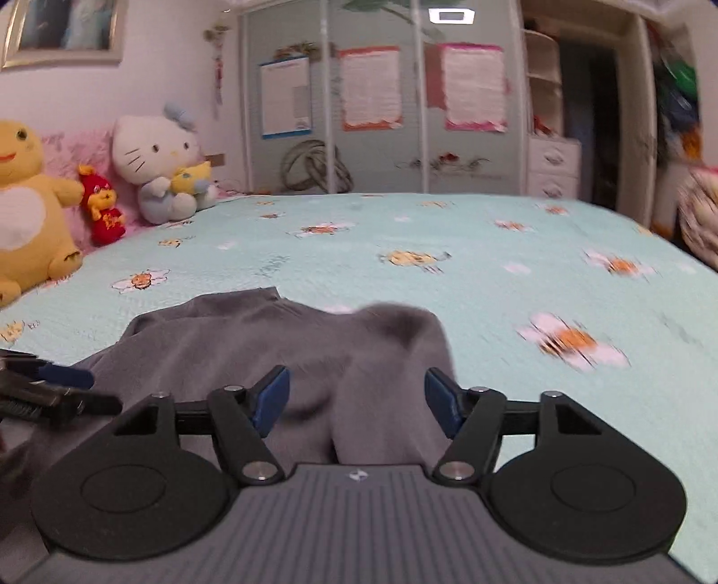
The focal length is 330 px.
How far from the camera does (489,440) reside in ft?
0.220

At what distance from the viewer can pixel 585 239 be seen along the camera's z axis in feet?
2.386

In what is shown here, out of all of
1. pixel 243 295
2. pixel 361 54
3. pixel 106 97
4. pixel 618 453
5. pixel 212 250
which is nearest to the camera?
pixel 618 453

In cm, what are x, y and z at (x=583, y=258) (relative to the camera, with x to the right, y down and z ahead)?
(47.7, -8.1, 61.1)

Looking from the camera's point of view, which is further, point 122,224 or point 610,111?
point 610,111

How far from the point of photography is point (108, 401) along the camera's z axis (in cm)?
17.2

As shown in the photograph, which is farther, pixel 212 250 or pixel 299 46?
pixel 299 46

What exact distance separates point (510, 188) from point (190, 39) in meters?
2.401

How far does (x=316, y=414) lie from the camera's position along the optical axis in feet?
0.879

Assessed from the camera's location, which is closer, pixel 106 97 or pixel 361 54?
pixel 106 97

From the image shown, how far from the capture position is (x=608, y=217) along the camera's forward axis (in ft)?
3.124

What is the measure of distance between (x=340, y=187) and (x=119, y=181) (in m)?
1.559

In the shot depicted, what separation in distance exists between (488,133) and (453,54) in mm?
607

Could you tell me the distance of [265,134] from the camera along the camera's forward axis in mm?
2326

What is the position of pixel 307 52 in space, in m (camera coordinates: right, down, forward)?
(-0.408, -1.788, 1.981)

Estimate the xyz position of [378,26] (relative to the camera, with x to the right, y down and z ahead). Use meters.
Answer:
(0.114, -1.881, 1.796)

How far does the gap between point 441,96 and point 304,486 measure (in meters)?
2.377

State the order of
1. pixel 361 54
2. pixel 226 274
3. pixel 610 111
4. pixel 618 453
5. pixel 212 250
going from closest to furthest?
pixel 618 453 < pixel 226 274 < pixel 212 250 < pixel 361 54 < pixel 610 111

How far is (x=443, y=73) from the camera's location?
1.852 m

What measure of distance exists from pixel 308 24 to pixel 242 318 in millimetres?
2517

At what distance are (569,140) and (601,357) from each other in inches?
85.09

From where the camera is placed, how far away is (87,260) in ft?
2.751

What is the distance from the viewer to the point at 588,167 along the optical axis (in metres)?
2.986
